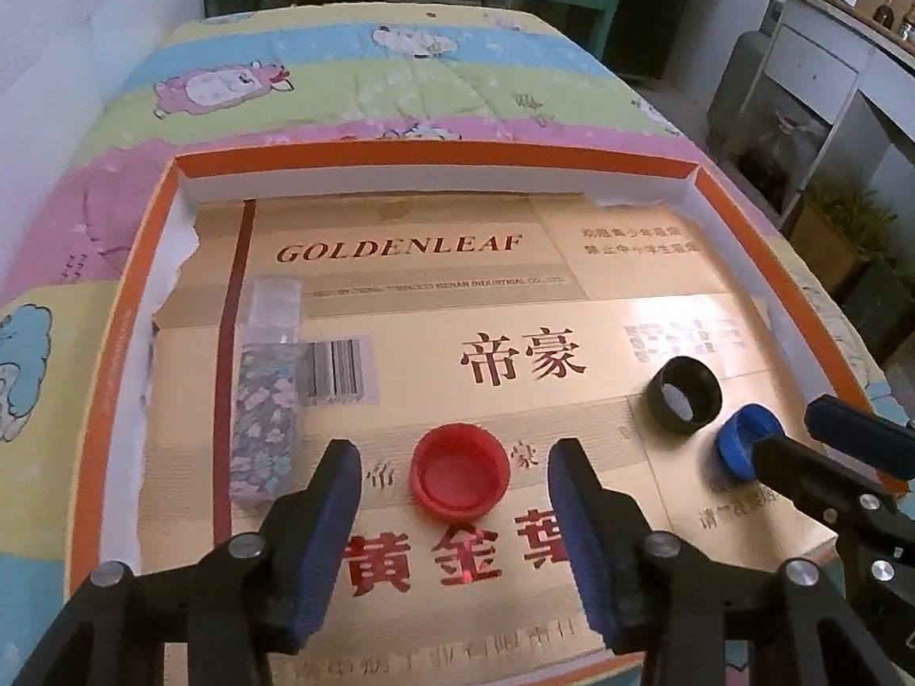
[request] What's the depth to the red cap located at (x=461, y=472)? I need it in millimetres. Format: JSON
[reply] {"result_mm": 147}
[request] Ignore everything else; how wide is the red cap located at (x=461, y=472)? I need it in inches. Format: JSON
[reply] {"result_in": 1.2}
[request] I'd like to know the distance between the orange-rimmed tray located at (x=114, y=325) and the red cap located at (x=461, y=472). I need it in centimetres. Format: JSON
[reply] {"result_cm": 12.7}
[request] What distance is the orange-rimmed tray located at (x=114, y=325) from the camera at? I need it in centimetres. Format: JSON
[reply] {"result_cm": 13.7}
